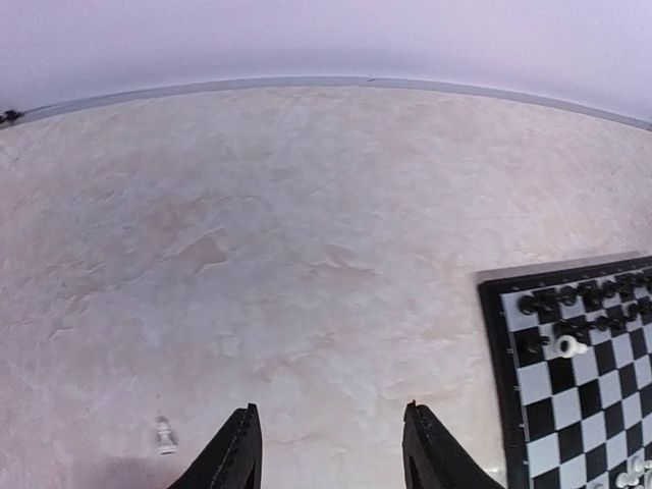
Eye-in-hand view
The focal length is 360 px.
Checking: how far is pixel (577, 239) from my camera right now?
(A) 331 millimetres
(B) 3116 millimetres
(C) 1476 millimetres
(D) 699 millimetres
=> (A)
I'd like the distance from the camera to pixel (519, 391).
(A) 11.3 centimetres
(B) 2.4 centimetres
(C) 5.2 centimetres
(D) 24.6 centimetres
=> (D)
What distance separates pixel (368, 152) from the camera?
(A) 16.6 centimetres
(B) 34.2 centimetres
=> (B)
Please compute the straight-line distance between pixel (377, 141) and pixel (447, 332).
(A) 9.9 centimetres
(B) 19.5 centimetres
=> (B)
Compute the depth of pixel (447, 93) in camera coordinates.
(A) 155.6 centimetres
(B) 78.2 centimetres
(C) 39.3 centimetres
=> (C)
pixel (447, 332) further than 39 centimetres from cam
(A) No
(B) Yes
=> (A)
